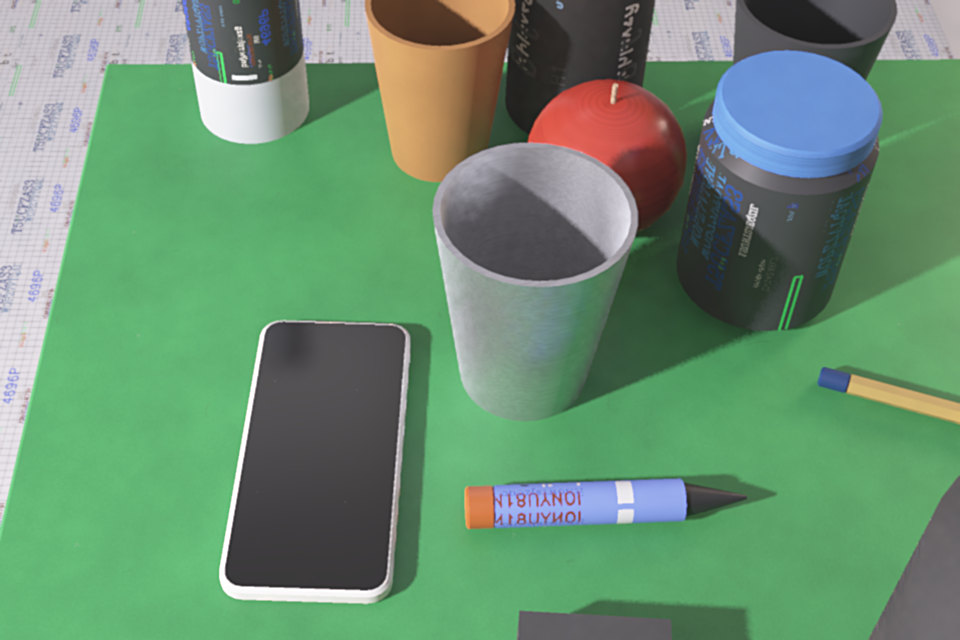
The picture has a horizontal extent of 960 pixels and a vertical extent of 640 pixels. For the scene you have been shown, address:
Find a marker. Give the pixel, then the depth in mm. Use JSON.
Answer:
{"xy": [590, 503], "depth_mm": 554}

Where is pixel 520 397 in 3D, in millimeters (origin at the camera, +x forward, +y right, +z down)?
(585, 18, 34)

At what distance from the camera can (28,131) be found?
1977 mm

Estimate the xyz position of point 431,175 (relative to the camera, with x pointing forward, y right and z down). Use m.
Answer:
(0.700, -0.026, -0.076)

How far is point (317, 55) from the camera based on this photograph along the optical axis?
6.928 ft

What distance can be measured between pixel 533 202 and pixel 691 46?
1.642m

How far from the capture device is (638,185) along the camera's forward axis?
24.81 inches

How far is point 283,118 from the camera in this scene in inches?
28.20

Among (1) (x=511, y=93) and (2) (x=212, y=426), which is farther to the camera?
(1) (x=511, y=93)

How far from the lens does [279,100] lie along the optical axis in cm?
70.6

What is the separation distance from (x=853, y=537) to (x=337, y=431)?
22.7 centimetres

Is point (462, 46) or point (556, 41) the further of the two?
point (556, 41)

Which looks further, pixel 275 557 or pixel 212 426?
pixel 212 426

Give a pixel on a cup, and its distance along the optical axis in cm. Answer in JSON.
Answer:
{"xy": [438, 80], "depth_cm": 64.2}

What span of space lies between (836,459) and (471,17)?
0.289 meters

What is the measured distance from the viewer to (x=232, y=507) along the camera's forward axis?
22.03 inches

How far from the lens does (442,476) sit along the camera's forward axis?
0.581 meters

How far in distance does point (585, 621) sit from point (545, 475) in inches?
3.41

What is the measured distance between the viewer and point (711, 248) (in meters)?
0.612
